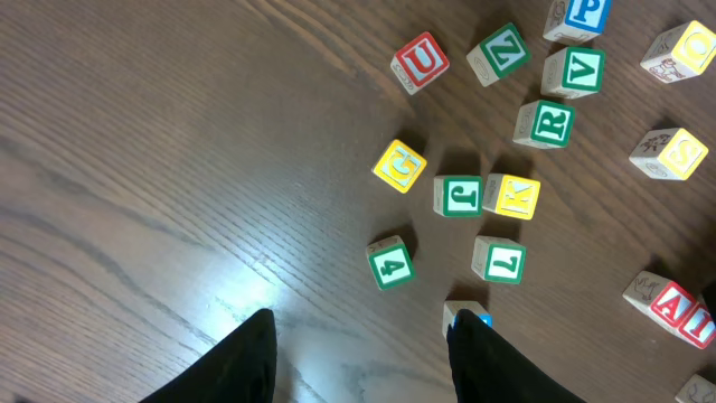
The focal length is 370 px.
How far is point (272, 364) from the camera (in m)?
0.094
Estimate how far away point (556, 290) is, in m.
0.314
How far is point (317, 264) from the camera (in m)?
0.304
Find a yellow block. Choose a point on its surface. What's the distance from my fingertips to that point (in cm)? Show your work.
Where the fingertips would meet: at (357, 331), depth ~ 9.5 cm
Yellow block: at (401, 163), depth ~ 26.7 cm
Ahead = object depth - fingertip depth = 26.7 - 9.5 = 17.2 cm
Right of the fingertips ~ 3.0 cm
Down from the fingertips ~ -6.2 cm
Straight-line distance = sqrt(ahead**2 + right**2 + down**2) = sqrt(17.2**2 + 3.0**2 + (-6.2)**2) = 18.5 cm
